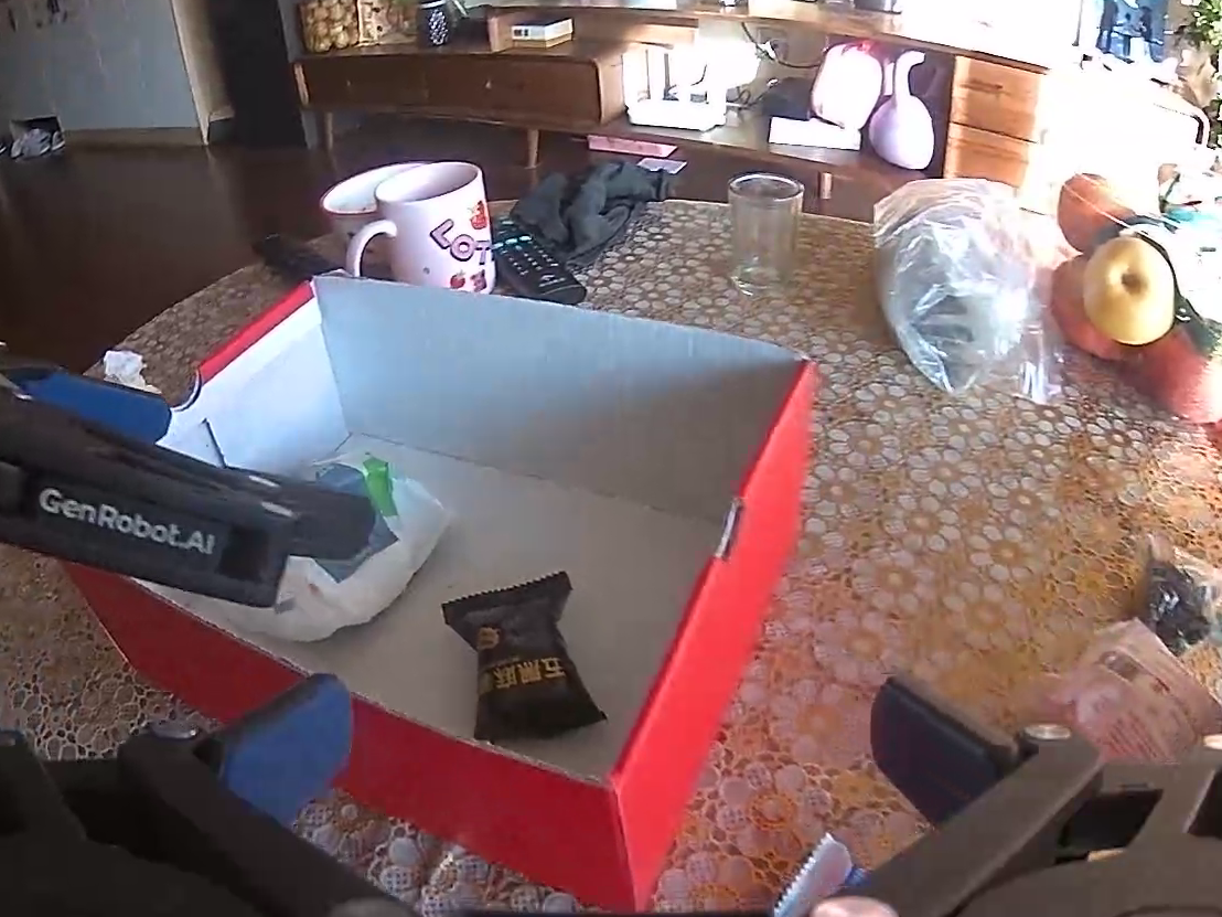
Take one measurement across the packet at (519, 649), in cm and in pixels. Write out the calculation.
True size ≈ 6.6 cm
Edge pixels: (503, 587), (543, 739)
Apparent size = √((543 − 503)² + (739 − 587)²) = 157 px
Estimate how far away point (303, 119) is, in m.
2.38
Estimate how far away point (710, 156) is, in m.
1.83
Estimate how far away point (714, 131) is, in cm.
181.0
